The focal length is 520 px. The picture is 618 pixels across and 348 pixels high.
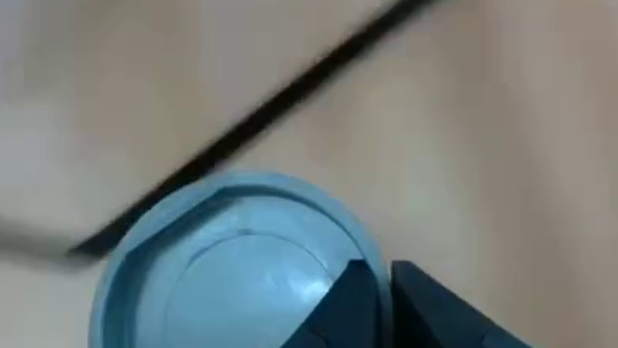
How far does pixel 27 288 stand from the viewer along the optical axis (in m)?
0.213

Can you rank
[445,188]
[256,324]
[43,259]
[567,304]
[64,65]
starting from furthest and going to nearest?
[64,65] > [43,259] > [445,188] > [567,304] > [256,324]

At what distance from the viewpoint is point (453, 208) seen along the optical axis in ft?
0.604

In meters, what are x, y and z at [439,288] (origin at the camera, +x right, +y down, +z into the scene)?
(0.023, 0.020, 0.090)

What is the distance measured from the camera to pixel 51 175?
8.90 inches

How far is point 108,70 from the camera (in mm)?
235

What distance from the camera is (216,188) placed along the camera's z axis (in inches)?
4.37

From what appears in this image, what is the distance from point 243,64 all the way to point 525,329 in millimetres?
150

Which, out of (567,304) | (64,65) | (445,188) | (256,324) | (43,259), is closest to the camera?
(256,324)

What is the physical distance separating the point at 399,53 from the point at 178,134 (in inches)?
3.80

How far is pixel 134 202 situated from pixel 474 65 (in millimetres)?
146

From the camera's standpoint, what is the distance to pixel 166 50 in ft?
0.760

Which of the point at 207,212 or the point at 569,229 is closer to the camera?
the point at 207,212

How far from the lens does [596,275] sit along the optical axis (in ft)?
0.546

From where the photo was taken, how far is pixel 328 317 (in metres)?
0.078

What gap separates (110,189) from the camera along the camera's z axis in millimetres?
218

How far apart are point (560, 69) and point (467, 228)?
7.0 cm

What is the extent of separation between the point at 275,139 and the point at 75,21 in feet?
0.387

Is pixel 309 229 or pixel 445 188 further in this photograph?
pixel 445 188

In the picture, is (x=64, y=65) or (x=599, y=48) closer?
(x=599, y=48)

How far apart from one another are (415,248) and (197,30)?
13.3 centimetres

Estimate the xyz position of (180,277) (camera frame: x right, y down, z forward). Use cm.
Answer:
(-2.8, 2.3, 11.3)

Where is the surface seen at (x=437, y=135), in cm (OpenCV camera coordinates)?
(4.9, -1.4, 19.3)
